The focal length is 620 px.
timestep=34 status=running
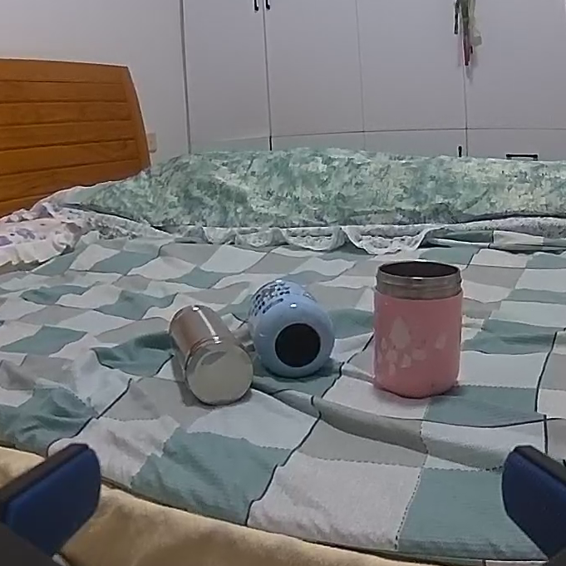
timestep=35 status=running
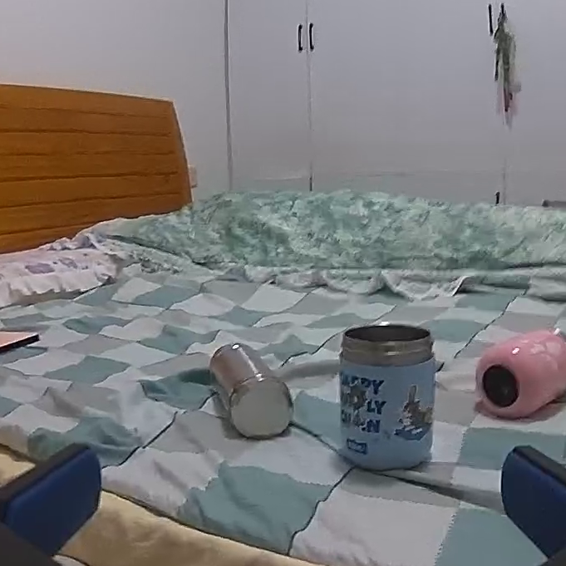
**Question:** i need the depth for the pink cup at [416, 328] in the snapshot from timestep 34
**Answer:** Roughly 0.535 m from the viewpoint.

